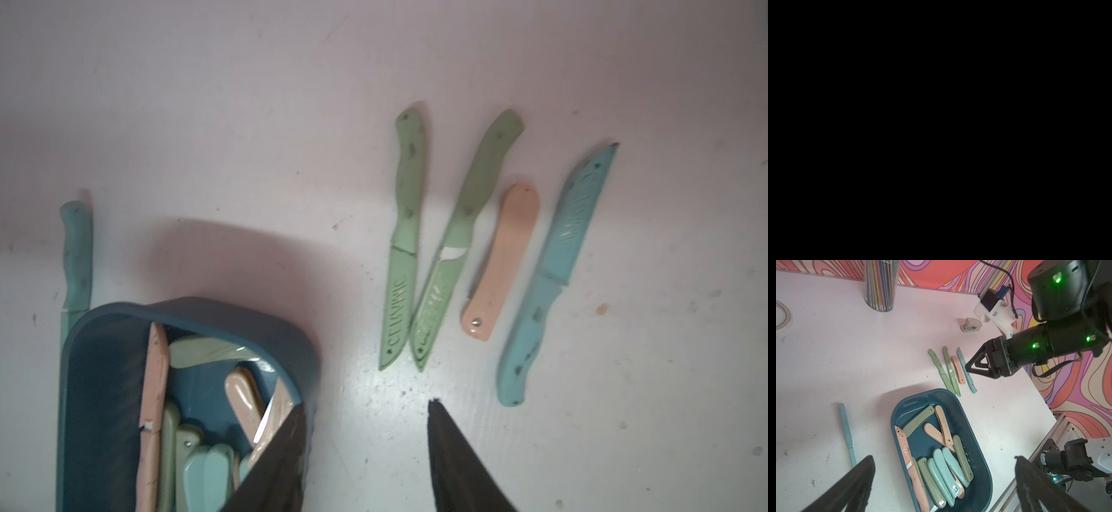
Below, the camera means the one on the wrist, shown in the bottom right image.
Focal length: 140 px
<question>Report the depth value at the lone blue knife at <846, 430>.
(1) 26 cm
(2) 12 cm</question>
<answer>(1) 26 cm</answer>
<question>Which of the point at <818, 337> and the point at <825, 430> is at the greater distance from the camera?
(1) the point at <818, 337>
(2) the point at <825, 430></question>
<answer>(1) the point at <818, 337></answer>
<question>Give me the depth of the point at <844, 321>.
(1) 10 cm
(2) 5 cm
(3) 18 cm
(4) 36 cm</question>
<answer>(4) 36 cm</answer>
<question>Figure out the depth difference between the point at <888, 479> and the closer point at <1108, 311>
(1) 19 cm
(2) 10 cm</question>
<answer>(2) 10 cm</answer>
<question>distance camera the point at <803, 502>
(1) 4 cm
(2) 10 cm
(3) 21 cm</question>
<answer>(3) 21 cm</answer>
